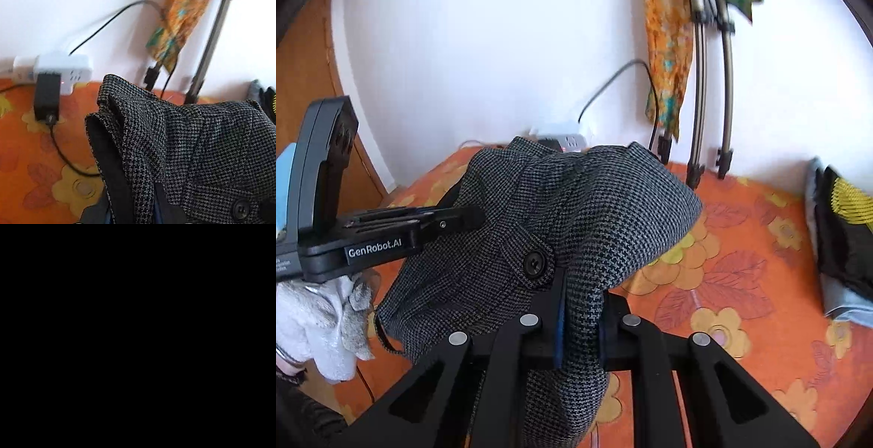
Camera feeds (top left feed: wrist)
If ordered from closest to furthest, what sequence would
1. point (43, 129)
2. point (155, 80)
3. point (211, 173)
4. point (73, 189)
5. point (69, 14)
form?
point (211, 173) → point (73, 189) → point (43, 129) → point (69, 14) → point (155, 80)

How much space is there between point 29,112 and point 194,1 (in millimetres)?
322

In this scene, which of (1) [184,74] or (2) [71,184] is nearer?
(2) [71,184]

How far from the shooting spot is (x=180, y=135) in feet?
0.451

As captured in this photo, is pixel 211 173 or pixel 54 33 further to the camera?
pixel 54 33

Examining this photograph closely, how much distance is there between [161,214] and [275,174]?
3.93 inches

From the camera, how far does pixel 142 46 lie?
38.3cm

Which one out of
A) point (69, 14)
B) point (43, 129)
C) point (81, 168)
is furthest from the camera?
point (69, 14)

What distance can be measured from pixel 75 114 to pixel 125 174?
241 mm

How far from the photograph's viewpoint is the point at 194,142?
0.455ft

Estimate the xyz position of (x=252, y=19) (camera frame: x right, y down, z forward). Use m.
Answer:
(0.248, -0.208, 0.375)

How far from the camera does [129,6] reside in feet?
1.081

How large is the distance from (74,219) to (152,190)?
142 mm

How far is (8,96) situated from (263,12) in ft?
1.769

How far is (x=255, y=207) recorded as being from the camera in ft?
0.399

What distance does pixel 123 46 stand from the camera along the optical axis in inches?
14.81

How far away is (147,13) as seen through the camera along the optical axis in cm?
34.3

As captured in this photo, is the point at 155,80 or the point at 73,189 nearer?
the point at 73,189

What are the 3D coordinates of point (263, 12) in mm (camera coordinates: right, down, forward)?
(276, -230, 365)

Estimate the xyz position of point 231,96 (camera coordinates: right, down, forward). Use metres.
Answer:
(0.244, -0.044, 0.507)

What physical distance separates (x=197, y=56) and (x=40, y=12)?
0.312 metres

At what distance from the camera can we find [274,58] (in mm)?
449

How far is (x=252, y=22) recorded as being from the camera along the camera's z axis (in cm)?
37.9
